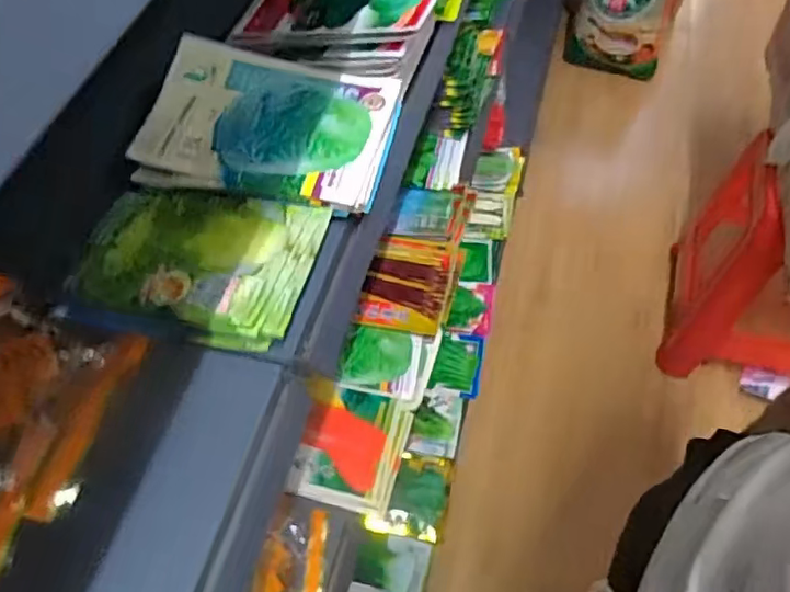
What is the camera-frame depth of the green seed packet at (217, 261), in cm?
48.4
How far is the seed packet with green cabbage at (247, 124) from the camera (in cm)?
53.1
